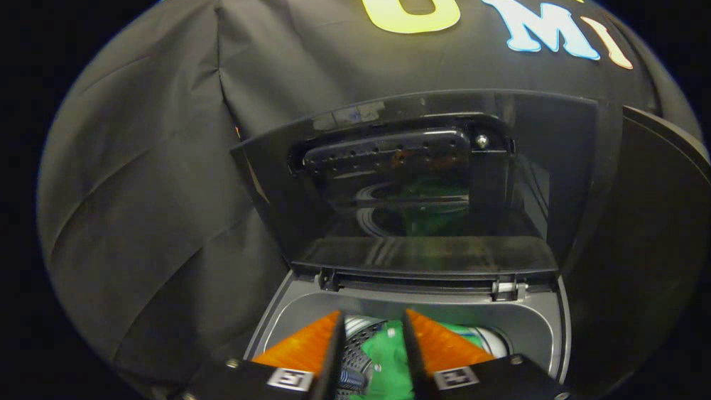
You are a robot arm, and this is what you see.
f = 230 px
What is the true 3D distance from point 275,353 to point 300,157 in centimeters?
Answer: 18.3 cm
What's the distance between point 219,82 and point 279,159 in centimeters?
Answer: 61.6 cm
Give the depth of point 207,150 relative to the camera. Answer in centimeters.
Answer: 55.4 cm
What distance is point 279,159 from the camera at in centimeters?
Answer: 22.0 cm
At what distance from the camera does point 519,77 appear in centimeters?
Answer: 46.2 cm
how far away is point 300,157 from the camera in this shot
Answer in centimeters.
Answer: 21.3 cm
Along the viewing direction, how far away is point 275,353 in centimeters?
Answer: 8.7 cm
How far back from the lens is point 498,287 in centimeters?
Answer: 19.2 cm
